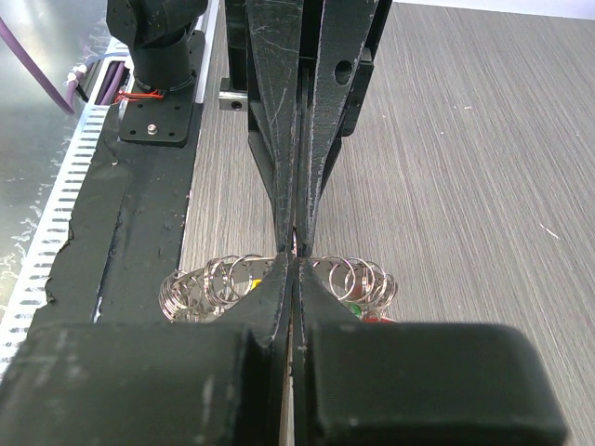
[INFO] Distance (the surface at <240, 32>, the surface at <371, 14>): 58 mm.
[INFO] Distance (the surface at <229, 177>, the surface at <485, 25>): 497 mm.
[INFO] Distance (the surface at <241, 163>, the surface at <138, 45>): 149 mm.
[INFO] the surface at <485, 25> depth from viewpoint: 572 mm.
